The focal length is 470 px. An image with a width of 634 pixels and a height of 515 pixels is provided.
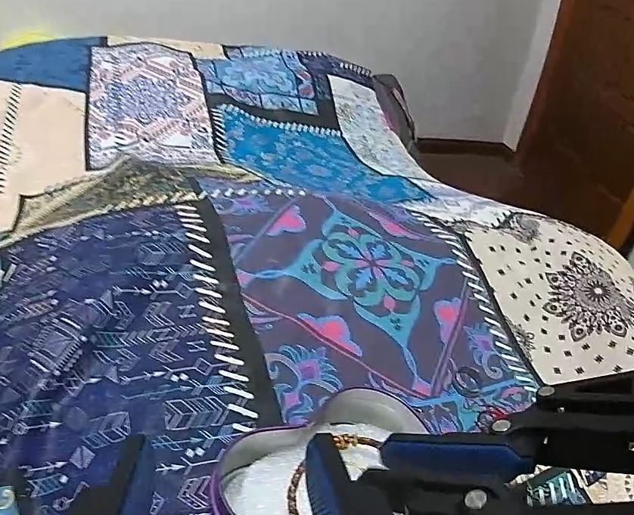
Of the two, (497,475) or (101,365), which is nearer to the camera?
(497,475)

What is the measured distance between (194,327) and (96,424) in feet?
0.250

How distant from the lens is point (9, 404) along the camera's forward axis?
0.183 m

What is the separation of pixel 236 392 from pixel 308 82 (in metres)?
0.648

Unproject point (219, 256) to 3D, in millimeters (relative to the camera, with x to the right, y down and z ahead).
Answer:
(-60, -1, 283)

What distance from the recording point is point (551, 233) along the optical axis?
42.5 centimetres

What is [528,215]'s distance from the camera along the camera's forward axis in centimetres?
45.3

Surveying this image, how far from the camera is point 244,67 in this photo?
724 millimetres

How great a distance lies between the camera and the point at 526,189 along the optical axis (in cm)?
208.3

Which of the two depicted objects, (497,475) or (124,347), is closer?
(497,475)

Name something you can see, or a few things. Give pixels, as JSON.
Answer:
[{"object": "bracelet", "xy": [292, 497]}, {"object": "wooden door", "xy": [631, 18]}]

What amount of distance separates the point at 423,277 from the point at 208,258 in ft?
0.483

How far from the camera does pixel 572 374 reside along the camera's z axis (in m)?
0.307

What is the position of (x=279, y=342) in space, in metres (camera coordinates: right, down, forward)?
(-0.020, 0.047, 0.252)

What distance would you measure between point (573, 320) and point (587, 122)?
1862 millimetres

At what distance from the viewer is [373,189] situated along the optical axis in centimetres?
59.8

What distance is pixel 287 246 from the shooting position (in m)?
0.304

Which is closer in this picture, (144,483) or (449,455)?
(144,483)
